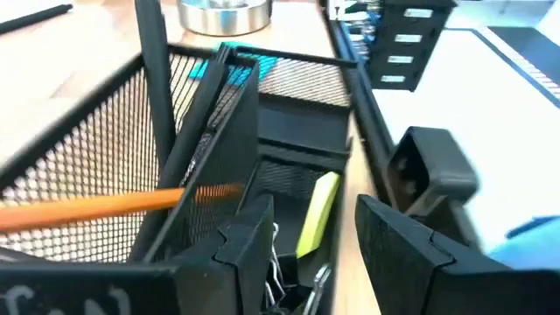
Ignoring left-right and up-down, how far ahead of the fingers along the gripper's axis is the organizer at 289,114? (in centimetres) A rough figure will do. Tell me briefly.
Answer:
17 cm from the fingertips.
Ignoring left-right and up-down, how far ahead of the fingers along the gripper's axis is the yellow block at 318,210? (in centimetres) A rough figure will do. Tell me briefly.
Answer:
6 cm from the fingertips.
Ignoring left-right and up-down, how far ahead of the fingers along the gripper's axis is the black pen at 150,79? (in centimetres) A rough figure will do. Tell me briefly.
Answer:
3 cm from the fingertips.
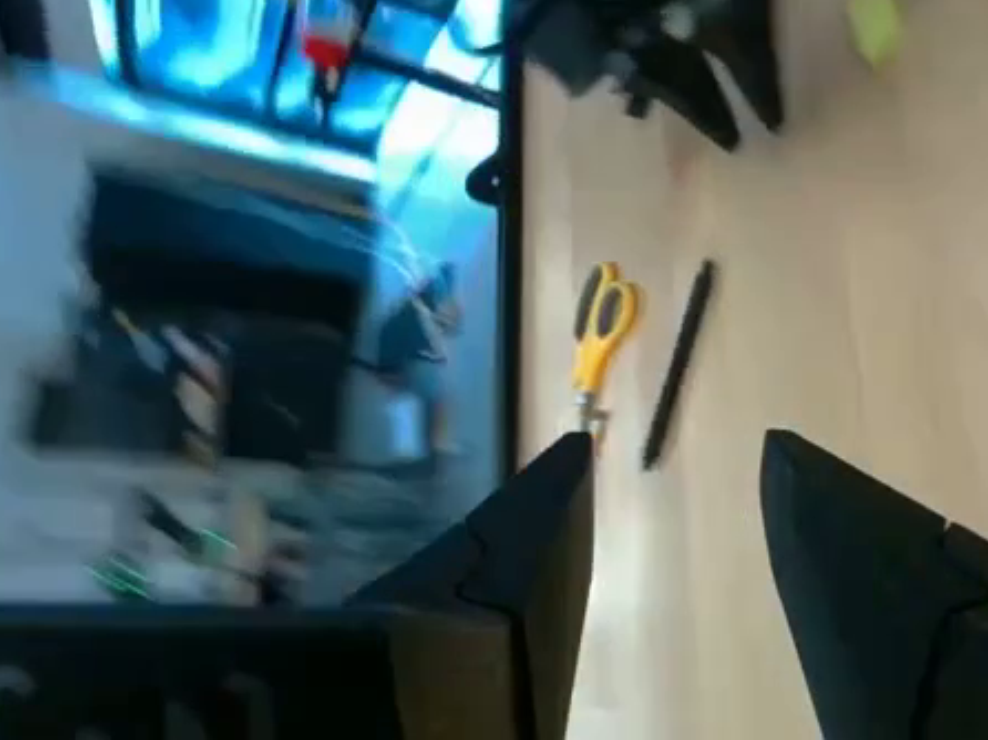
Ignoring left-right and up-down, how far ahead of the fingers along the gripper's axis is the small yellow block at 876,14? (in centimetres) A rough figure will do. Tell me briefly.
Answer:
32 cm from the fingertips.
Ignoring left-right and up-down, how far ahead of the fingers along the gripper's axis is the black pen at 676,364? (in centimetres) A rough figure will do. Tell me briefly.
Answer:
34 cm from the fingertips.
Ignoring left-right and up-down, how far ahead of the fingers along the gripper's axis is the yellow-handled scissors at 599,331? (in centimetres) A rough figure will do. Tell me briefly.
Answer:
43 cm from the fingertips.
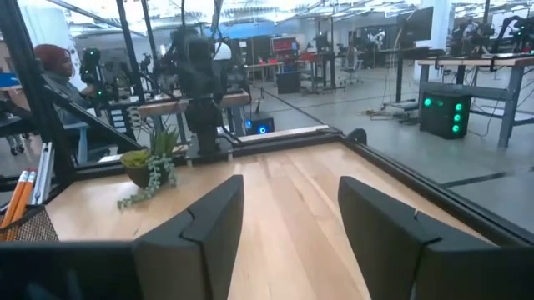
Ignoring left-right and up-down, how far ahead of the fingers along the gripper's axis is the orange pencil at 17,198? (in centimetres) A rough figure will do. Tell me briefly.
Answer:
20 cm from the fingertips.
